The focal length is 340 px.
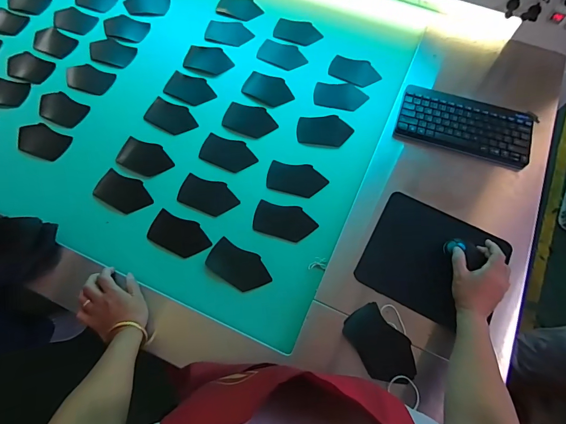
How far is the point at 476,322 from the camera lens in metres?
0.555

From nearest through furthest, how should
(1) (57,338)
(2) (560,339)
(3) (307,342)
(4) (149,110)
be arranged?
(3) (307,342) → (4) (149,110) → (2) (560,339) → (1) (57,338)

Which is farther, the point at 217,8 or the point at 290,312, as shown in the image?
the point at 217,8

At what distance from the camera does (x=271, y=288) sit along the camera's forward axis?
66.4 centimetres

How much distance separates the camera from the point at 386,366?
58.2cm

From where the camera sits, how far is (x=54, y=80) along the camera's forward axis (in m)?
0.876

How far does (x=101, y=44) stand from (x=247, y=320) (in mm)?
835

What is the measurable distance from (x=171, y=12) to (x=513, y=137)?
0.938 m

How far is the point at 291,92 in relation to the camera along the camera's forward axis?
2.790ft

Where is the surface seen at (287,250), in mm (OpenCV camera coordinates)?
(10, 78, 698)

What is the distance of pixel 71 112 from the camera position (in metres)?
0.839

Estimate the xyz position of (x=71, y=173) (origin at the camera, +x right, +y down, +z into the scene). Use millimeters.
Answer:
(-471, -85, 760)

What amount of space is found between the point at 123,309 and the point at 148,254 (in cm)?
12.8

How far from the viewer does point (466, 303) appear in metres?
0.579

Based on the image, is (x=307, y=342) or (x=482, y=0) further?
(x=482, y=0)

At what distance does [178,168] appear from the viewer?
768 millimetres

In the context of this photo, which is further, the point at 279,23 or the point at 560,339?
the point at 560,339

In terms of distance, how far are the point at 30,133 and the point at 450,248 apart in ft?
3.194

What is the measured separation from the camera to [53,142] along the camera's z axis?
0.800 metres

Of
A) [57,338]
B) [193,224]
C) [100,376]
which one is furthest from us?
[57,338]

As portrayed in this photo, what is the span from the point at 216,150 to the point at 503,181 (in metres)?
0.656

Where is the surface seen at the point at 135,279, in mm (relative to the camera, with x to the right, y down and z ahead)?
(-277, 127, 638)

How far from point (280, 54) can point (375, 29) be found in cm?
27.0
